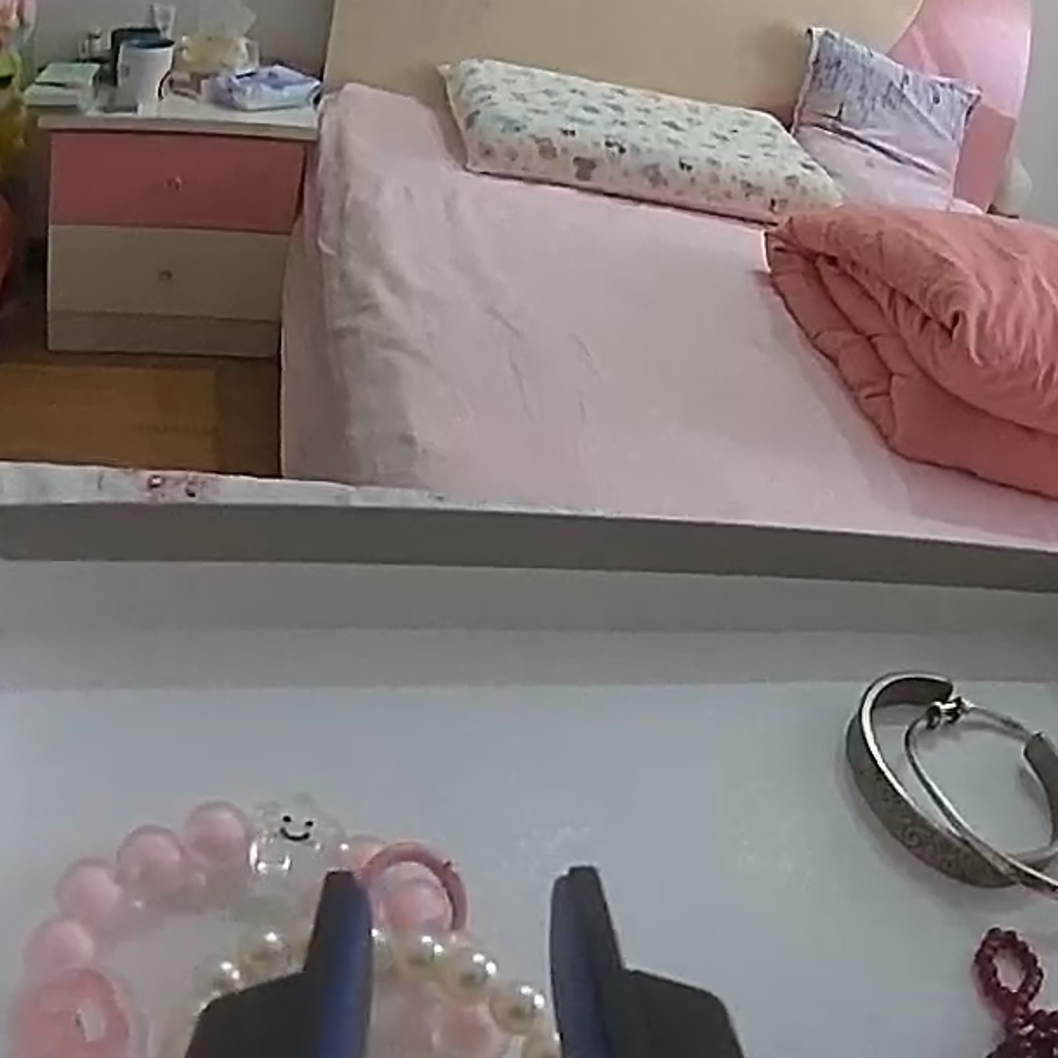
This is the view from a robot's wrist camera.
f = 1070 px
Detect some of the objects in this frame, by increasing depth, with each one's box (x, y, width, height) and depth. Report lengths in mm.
white patterned pillow: [441, 59, 400, 163]; 1528 mm
pink nightstand: [38, 99, 280, 259]; 1665 mm
white patterned pillow: [792, 28, 188, 180]; 1795 mm

